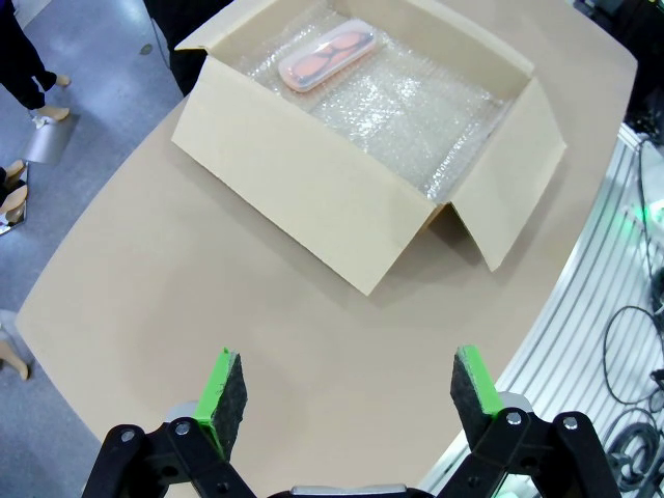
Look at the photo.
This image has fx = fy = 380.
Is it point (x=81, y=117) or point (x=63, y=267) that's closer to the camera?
point (x=63, y=267)
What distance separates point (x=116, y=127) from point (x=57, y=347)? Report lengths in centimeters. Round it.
137 cm
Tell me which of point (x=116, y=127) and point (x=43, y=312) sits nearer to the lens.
point (x=43, y=312)
